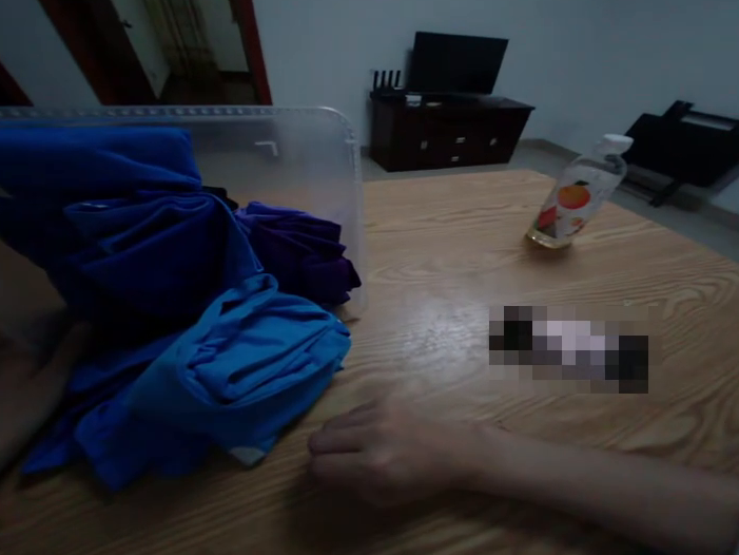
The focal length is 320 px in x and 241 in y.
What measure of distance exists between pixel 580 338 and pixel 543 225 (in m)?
0.279

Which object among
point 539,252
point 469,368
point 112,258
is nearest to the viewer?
point 112,258

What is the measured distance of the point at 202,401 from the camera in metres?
0.225

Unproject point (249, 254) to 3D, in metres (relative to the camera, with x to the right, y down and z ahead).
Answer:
(-0.102, -0.026, 0.283)

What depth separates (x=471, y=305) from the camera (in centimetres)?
44.3

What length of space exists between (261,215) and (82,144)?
0.152m

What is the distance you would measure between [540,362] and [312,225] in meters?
0.337

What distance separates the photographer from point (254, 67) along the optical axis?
6.495ft

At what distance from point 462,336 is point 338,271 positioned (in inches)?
7.38

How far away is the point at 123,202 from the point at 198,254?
0.247ft

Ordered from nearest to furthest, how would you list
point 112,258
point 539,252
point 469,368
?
point 112,258 < point 469,368 < point 539,252

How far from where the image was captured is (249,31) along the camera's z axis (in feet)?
6.032

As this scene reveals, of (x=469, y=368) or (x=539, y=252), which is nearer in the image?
(x=469, y=368)

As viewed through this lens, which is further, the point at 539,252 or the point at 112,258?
the point at 539,252

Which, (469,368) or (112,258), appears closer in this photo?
(112,258)

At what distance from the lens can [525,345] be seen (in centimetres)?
37.6

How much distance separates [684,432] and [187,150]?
0.590 metres

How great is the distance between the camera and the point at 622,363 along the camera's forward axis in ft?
1.151

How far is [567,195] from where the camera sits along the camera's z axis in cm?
46.6

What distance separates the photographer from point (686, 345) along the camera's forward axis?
0.393 meters

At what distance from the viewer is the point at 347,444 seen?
0.792 ft

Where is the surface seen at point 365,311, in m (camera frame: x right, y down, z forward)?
(-0.004, 0.058, 0.428)

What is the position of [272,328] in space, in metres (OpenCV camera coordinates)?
(-0.084, 0.058, 0.297)
